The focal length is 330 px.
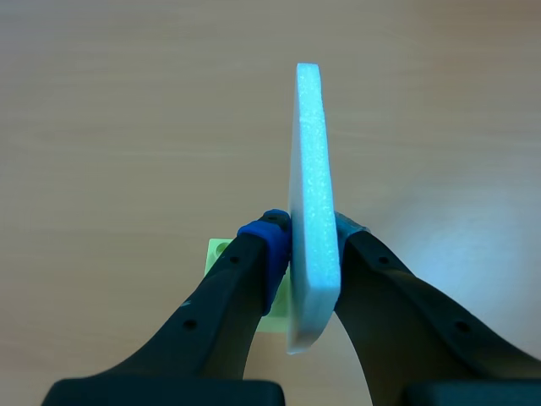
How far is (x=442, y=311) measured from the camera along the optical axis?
65 millimetres

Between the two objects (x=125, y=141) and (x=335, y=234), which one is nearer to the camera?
(x=335, y=234)

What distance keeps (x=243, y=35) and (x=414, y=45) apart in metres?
0.158

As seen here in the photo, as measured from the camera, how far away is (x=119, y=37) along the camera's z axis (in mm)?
327

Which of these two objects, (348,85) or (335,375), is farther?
(348,85)

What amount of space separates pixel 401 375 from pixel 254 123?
0.208 m

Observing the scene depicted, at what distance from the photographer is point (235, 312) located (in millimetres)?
74

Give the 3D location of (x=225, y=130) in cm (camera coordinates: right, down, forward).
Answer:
(-3.6, -5.9, 24.6)

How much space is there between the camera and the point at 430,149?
0.226 metres

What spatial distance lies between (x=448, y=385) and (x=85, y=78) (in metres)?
0.343

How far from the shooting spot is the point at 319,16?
0.331 metres

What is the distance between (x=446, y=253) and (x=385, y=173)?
6.2cm

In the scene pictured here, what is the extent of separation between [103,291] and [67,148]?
0.414 ft

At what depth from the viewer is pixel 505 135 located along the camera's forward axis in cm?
23.0

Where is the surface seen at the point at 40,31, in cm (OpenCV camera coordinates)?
(-24.1, -18.5, 34.2)

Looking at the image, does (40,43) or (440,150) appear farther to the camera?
(40,43)

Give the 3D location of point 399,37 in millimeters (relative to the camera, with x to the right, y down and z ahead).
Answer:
(116, -159, 304)

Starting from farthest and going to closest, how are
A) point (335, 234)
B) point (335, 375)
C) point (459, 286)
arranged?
point (459, 286), point (335, 375), point (335, 234)

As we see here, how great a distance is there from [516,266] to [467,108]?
12.8 cm

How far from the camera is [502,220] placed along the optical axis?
0.193 metres

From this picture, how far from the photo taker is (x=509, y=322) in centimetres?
16.1

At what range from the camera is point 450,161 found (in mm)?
219

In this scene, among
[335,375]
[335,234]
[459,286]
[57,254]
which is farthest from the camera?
[57,254]
